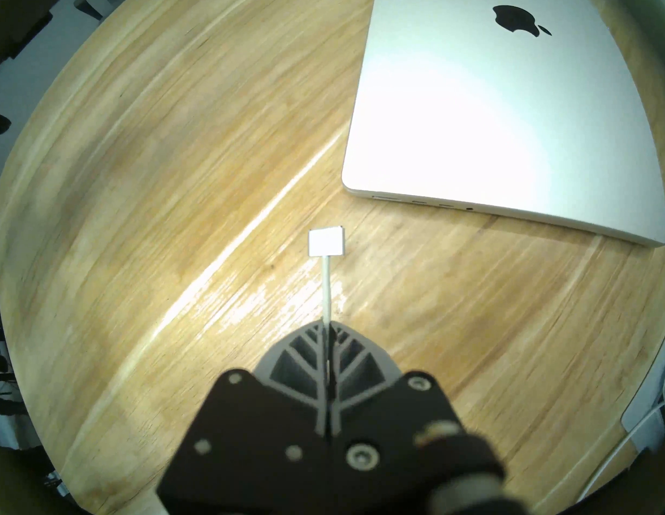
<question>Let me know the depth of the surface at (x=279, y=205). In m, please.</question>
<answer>0.173</answer>
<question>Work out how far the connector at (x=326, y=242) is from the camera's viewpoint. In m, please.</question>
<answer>0.120</answer>
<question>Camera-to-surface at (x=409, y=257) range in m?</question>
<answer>0.153</answer>
